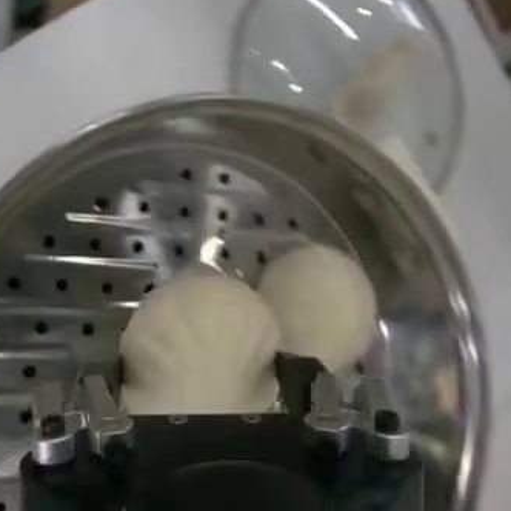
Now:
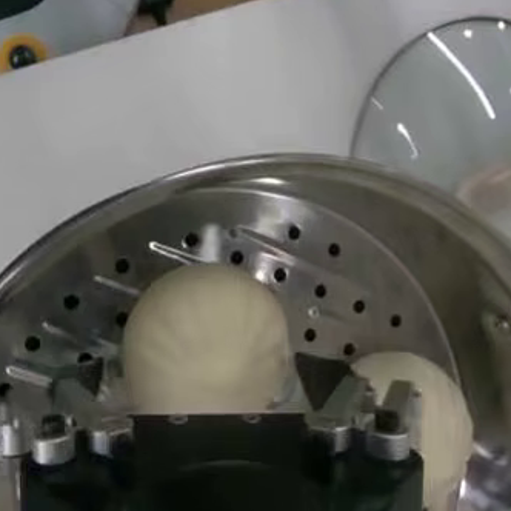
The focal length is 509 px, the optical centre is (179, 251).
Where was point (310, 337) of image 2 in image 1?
[225, 255]
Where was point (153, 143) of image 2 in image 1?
[54, 138]
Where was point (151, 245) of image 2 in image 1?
[68, 216]
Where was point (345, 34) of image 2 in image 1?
out of view
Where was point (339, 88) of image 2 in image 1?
[207, 45]
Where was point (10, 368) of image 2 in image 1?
out of view
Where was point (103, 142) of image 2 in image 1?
[9, 148]
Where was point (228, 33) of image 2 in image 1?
[93, 21]
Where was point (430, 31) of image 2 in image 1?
out of view
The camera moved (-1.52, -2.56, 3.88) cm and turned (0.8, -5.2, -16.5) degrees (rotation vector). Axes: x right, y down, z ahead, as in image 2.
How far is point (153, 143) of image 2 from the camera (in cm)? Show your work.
In image 1: (54, 138)
Lens distortion: small
With the camera's turn undone = (54, 138) rotated by (-0.8, 5.2, 16.5) degrees = (137, 123)
Parallax in y = 123 − 143 = -20 px
Pixels from centre = 123 − 251 = -128 px
Depth = (focal length × move down − pixels from centre × move ahead) ÷ parallax = (509 × (-2.56) − (-128) × 3.88) ÷ (-20) = (-1303.04 − (-496.64)) ÷ (-20) = -806.4 ÷ (-20) = 40.3 cm
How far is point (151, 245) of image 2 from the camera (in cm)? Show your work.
In image 1: (68, 216)
Lens distortion: small
With the camera's turn undone = (68, 216) rotated by (-0.8, 5.2, 16.5) degrees = (128, 200)
Parallax in y = 200 − 245 = -45 px
Pixels from centre = 200 − 251 = -51 px
Depth = (focal length × move down − pixels from centre × move ahead) ÷ parallax = (509 × (-2.56) − (-51) × 3.88) ÷ (-45) = (-1303.04 − (-197.88)) ÷ (-45) = -1105.16 ÷ (-45) = 24.6 cm
